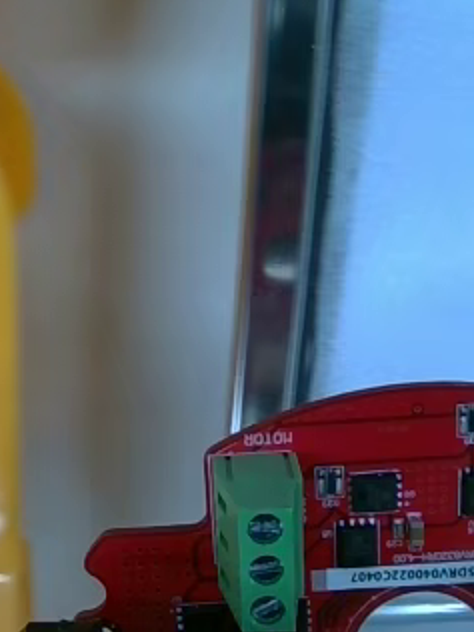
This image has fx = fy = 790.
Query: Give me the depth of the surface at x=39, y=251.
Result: Maybe 18.5 centimeters.
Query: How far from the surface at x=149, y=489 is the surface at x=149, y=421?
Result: ~2.2 centimeters
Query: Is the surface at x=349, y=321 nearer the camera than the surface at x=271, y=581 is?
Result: no
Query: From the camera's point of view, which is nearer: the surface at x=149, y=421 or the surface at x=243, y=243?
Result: It's the surface at x=243, y=243.
